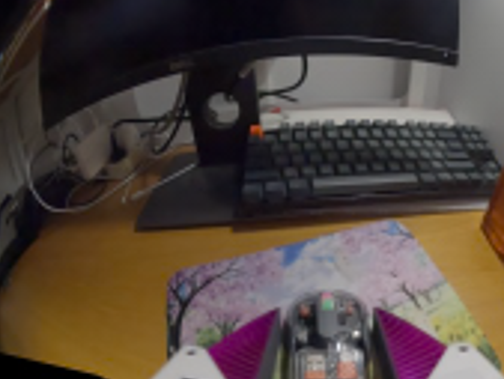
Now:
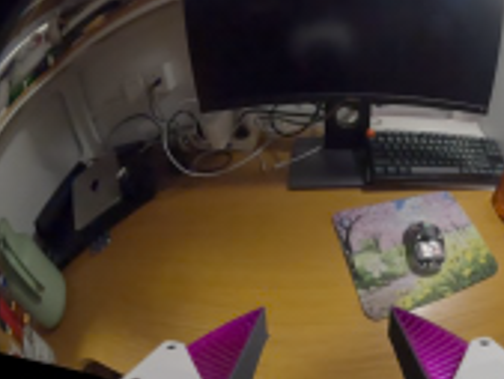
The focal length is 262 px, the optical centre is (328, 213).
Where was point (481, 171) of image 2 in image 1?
[459, 176]
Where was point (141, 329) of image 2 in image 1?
out of view
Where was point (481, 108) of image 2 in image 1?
[446, 53]
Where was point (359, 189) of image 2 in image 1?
[228, 227]
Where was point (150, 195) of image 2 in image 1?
[35, 235]
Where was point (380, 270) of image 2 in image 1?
out of view
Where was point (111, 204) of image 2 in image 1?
[11, 242]
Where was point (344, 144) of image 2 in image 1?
[225, 156]
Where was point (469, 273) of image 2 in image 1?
out of view
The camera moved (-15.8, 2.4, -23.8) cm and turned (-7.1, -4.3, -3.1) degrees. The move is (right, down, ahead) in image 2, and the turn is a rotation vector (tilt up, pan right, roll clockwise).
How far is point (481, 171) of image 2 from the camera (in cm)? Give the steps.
Match in image 1: (459, 176)
Lens distortion: too large to triangulate
Estimated depth ~ 51.0 cm
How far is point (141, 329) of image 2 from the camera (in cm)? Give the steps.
Match in image 1: out of view, so can't triangulate
Estimated depth ~ 32.2 cm
